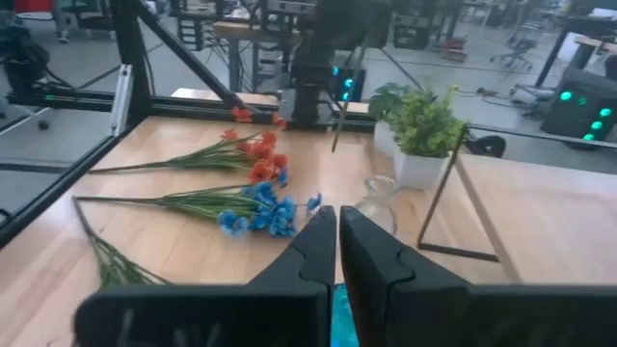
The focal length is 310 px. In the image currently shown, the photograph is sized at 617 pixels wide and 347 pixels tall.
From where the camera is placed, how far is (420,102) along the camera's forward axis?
0.481m

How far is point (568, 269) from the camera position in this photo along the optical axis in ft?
0.669

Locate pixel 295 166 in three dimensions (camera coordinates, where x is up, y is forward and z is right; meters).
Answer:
(0.013, 0.560, -0.023)

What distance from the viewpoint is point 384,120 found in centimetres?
58.4

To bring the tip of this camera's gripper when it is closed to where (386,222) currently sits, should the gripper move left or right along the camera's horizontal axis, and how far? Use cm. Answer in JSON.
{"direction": "right", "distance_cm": 7.7}

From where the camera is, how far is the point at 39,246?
0.361 metres

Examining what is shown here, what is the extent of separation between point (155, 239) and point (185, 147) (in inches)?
9.19

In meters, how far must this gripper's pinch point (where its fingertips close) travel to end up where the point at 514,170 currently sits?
0.286

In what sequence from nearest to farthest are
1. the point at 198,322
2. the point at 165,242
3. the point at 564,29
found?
the point at 198,322
the point at 165,242
the point at 564,29

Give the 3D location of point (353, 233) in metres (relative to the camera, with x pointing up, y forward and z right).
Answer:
(-0.016, 0.085, 0.012)

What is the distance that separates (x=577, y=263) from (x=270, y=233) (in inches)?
12.08

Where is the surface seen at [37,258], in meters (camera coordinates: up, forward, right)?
(-0.095, 0.347, -0.303)

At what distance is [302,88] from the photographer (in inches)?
25.93

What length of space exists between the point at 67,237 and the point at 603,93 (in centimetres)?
373.0

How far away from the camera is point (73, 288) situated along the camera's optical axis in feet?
1.049

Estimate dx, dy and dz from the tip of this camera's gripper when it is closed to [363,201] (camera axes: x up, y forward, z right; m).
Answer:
(-0.014, 0.248, 0.052)

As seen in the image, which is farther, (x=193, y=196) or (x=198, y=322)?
(x=193, y=196)

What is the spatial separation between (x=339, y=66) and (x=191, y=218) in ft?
1.324

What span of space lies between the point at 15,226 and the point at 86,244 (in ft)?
0.312

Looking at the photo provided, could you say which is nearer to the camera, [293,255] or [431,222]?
[293,255]

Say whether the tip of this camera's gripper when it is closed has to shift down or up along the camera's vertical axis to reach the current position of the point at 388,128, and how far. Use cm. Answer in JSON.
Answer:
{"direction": "up", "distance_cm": 10.1}

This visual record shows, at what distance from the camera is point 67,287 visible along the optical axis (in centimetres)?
32.0

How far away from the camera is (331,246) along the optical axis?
7.6 centimetres

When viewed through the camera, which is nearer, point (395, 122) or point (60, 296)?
point (60, 296)

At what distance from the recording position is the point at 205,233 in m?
0.401

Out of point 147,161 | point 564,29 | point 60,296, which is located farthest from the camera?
point 564,29

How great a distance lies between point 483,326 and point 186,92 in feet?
2.776
